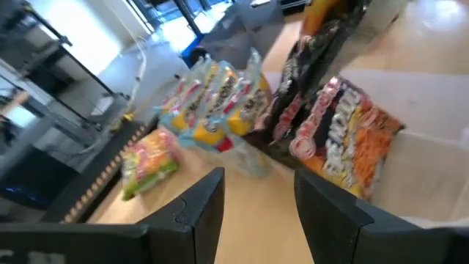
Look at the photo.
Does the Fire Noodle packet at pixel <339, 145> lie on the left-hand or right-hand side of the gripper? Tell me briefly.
Should be right.
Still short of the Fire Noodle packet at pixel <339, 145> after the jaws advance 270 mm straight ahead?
nope
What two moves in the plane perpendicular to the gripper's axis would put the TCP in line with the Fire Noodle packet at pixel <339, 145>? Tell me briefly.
Move the gripper 90 mm right and 33 mm down.
